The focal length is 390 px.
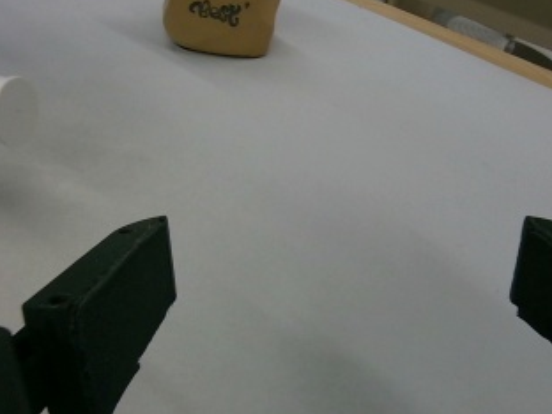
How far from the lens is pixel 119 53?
0.269m

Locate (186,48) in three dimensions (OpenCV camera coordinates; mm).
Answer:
(-64, -114, 282)

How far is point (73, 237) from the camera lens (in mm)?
167

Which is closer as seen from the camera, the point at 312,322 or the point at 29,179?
the point at 312,322

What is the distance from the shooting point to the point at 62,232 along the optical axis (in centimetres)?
16.8

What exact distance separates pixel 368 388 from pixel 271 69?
0.218m

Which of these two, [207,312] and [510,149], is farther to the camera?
[510,149]

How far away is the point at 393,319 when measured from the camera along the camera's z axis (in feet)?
0.498

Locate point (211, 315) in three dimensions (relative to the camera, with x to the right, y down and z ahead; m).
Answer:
(-0.024, 0.041, 0.148)

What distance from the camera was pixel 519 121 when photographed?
0.262m

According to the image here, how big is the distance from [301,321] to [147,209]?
86 mm

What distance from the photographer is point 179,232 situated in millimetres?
173

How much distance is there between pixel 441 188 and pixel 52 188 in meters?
0.195

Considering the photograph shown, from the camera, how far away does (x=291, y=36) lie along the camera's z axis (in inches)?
12.37

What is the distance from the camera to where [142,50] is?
275 mm

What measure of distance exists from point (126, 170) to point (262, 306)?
0.099m

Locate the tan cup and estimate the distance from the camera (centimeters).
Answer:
(222, 22), 25.7 centimeters

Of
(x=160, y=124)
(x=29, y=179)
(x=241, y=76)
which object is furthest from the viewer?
(x=241, y=76)
